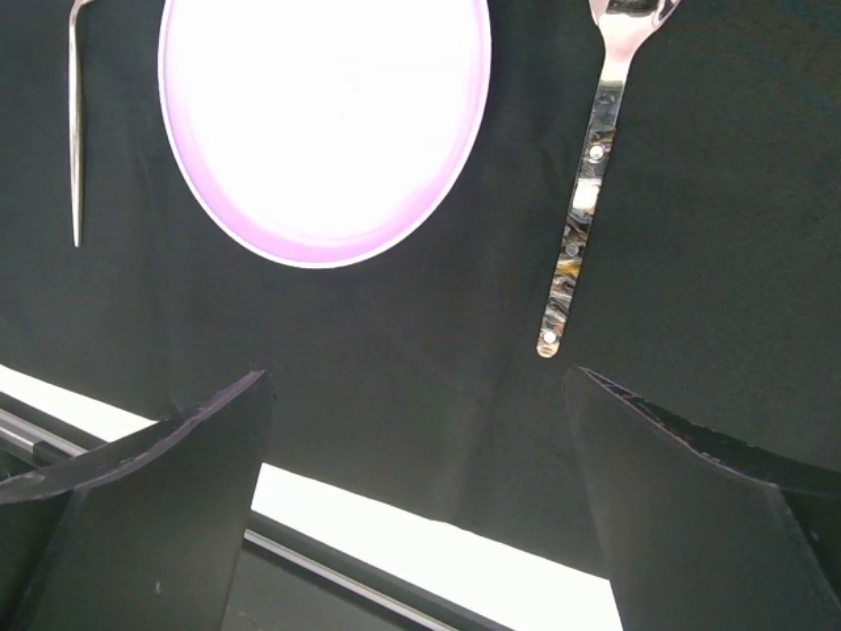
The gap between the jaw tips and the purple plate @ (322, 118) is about eight inches.
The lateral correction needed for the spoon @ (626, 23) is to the right.
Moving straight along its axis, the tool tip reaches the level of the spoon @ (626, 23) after seven inches.
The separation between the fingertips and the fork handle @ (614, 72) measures seven inches.
